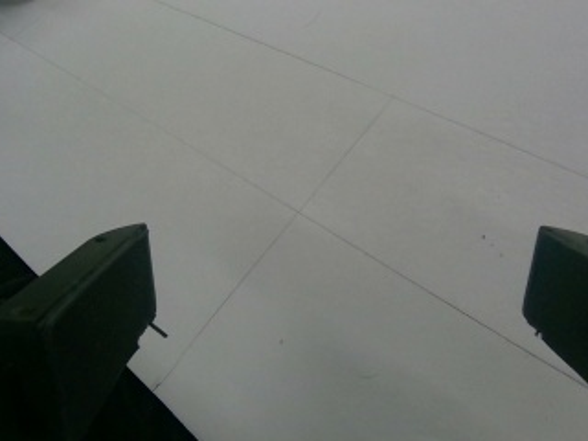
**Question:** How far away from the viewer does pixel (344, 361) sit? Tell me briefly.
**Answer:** The depth of pixel (344, 361) is 17.3 cm.

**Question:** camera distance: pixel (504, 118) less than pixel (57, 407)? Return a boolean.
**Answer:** False

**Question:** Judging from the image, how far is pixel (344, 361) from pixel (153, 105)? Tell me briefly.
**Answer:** The 3D distance between pixel (344, 361) and pixel (153, 105) comes to 20.3 cm.

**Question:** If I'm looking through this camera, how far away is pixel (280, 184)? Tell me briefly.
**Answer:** In camera coordinates, pixel (280, 184) has a depth of 22.1 cm.

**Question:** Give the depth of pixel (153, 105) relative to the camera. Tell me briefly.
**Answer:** From the viewpoint of this photo, pixel (153, 105) is 26.7 cm away.

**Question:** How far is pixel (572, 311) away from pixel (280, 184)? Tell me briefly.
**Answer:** The Euclidean distance from pixel (572, 311) to pixel (280, 184) measures 15.9 cm.

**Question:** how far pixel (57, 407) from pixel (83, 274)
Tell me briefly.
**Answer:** The real-world distance between pixel (57, 407) and pixel (83, 274) is approximately 2.1 cm.

